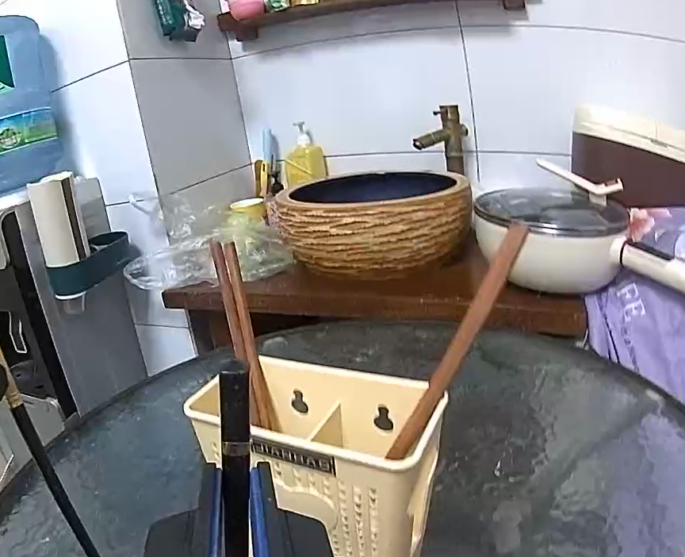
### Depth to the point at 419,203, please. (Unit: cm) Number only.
80.0

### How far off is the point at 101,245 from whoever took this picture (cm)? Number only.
91.1

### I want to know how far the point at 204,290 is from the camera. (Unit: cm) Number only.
93.3

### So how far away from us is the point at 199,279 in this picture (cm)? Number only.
96.3

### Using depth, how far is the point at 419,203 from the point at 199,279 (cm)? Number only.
46.6

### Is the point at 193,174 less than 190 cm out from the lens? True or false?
true

